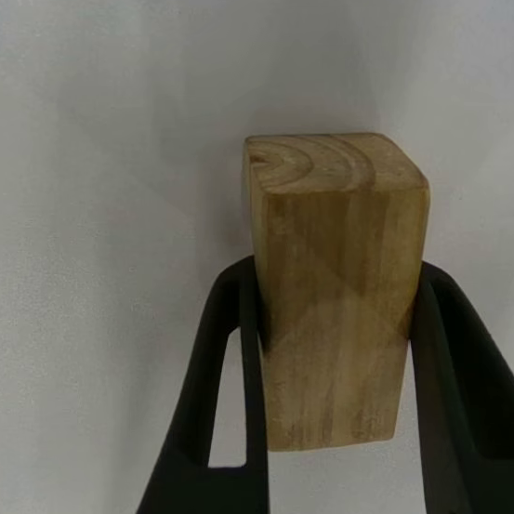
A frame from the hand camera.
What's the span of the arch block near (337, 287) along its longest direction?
Around 6.2 cm long.
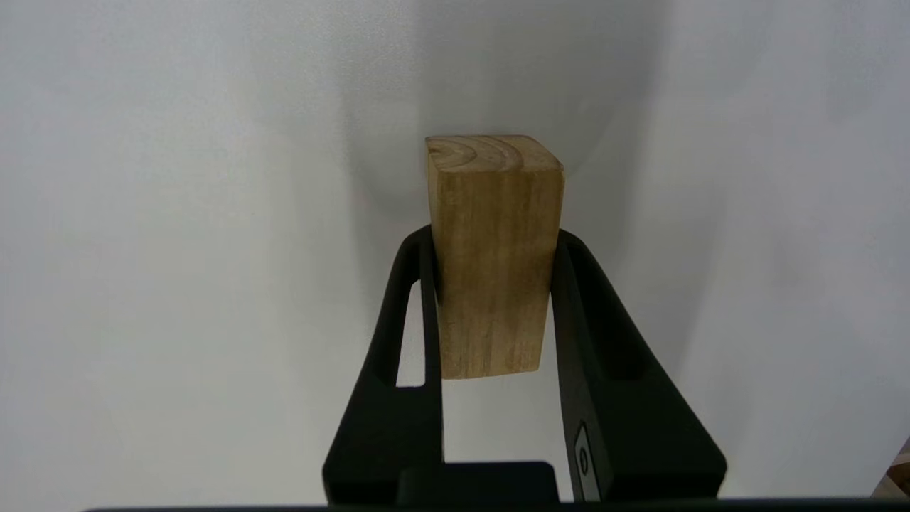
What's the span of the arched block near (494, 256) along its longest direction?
Around 6.3 cm long.
